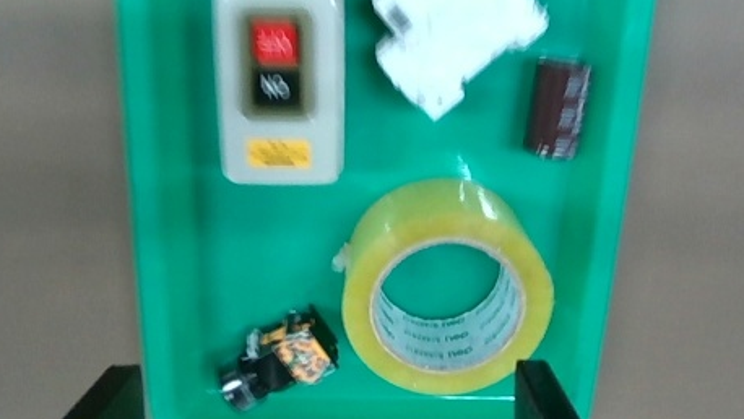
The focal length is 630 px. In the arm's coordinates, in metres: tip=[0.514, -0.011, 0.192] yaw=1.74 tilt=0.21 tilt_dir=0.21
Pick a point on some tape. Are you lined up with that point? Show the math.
Tape: pixel (462, 353)
Where the gripper would land: (350, 142)
Gap right in the image ≈ 0.060 m
Gap up in the image ≈ -0.116 m
Image right, in the arm's axes = (cos(yaw), sin(yaw)) = (cos(1.74), sin(1.74)) = (-0.168, 0.986)
Image up, in the arm's axes = (-sin(yaw), cos(yaw)) = (-0.986, -0.168)
Move = gap right × image right + gap up × image up = 0.060 × (-0.168, 0.986) + (-0.116) × (-0.986, -0.168) = (0.104, 0.079) m
New position = tip + move = (0.514, -0.011) + (0.104, 0.079) = (0.618, 0.068) m
Length of the move = √(0.104² + 0.079²) = 0.131 m
Lined up (within 0.02 m)? 0.131 ≥ 0.02, so no
